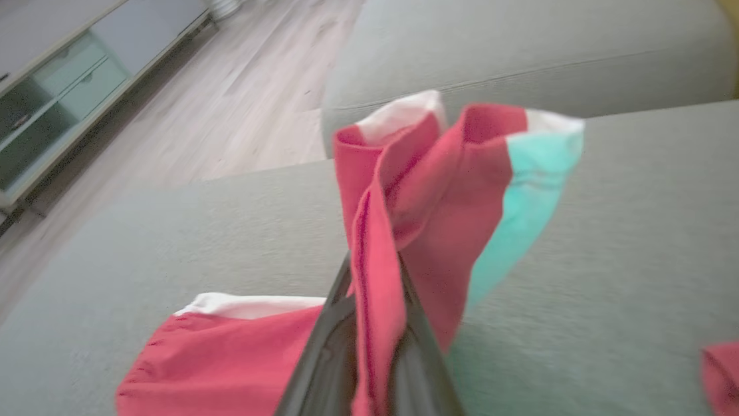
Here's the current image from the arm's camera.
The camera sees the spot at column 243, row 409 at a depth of 15.9 centimetres.
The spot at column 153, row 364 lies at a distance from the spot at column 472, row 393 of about 17.9 centimetres.
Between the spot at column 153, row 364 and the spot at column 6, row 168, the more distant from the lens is the spot at column 6, row 168.
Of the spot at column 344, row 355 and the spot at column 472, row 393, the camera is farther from the spot at column 472, row 393.
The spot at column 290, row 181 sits 37.1 centimetres from the camera.
